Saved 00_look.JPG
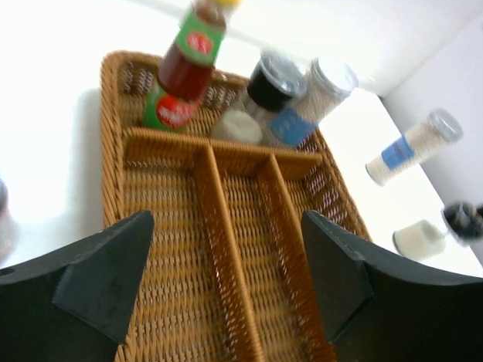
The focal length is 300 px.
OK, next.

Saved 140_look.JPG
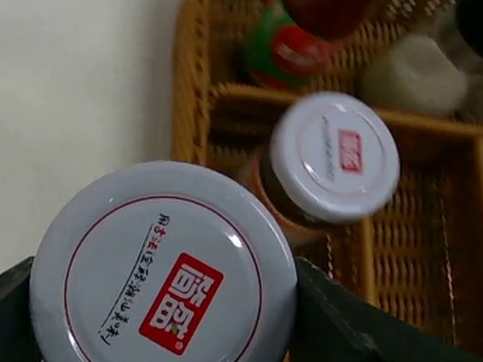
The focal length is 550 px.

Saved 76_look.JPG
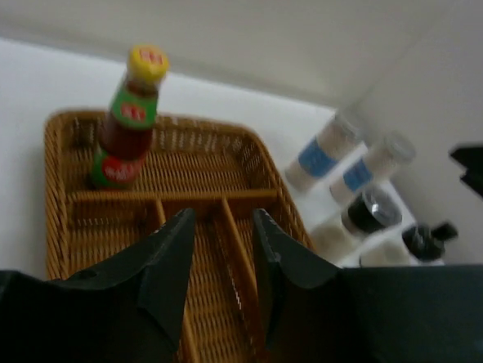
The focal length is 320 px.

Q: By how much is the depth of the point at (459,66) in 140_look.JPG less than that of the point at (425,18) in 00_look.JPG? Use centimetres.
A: 33.6
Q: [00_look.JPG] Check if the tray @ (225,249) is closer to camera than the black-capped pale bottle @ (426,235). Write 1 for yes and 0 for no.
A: 1
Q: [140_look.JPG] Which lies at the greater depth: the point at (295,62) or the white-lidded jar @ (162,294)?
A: point at (295,62)
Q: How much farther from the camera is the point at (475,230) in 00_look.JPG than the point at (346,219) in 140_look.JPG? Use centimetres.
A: 15.5
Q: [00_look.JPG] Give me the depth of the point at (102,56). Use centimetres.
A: 40.2
